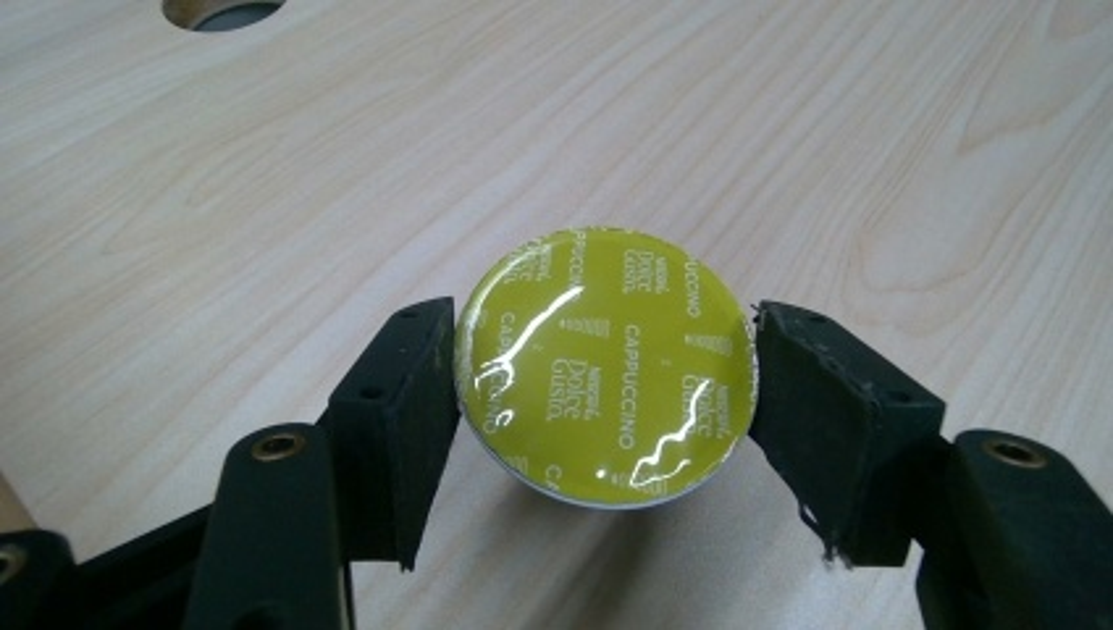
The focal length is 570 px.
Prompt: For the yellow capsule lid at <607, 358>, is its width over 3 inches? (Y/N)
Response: N.

